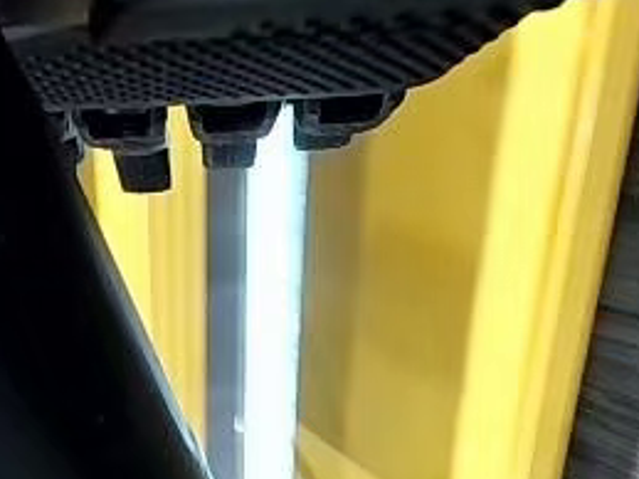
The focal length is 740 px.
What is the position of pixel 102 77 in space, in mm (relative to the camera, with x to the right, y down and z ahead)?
(-26, -19, 90)

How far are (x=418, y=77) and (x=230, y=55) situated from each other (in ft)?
0.08

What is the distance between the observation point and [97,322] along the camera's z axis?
0.225ft

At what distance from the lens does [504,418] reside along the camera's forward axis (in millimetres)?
804

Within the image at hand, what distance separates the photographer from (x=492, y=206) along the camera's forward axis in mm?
821

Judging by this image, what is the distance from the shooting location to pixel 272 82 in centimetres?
9.5

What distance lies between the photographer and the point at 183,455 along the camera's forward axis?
0.262ft

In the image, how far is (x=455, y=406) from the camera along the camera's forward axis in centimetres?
87.0

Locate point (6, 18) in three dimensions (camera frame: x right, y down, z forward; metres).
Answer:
(-0.029, -0.021, 0.069)

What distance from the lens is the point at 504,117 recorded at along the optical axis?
31.74 inches

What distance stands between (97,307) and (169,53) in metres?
0.03

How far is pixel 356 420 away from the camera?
1.04 m

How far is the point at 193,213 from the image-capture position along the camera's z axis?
0.56 m

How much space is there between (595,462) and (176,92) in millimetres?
977

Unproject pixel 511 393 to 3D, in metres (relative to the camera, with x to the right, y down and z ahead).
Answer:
(0.191, 0.158, 0.798)

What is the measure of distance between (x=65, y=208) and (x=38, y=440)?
0.071 ft

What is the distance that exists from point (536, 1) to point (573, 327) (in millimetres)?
732

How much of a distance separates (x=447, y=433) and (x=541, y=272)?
22.4 cm
